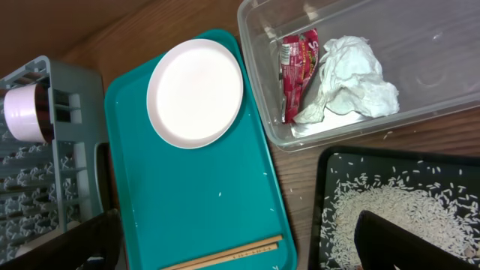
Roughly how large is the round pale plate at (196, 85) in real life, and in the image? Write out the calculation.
True span ≈ 18.8 cm
Opposite edges: (194, 40), (194, 148)
Span in pixels = 148 − 40 = 108 px
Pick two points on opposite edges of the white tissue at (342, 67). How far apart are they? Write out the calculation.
True span ≈ 9.8 cm
Opposite edges: (340, 38), (346, 113)
Span in pixels = √((346 − 340)² + (113 − 38)²) = 75 px
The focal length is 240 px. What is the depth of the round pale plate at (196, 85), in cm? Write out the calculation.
Depth = focal length × true span ÷ span in pixels = 240 × 18.8 ÷ 108 = 41.8 cm
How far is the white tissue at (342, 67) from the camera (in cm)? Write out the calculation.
Depth = focal length × true span ÷ span in pixels = 240 × 9.8 ÷ 75 = 31.4 cm
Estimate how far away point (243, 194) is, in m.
0.379
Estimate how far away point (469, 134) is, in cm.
28.2
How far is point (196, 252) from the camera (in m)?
0.402
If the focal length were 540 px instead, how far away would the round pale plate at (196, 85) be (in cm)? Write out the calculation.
Depth = focal length × true span ÷ span in pixels = 540 × 18.8 ÷ 108 = 94.0 cm
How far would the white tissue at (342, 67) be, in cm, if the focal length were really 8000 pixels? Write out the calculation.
Depth = focal length × true span ÷ span in pixels = 8000 × 9.8 ÷ 75 = 1045.3 cm
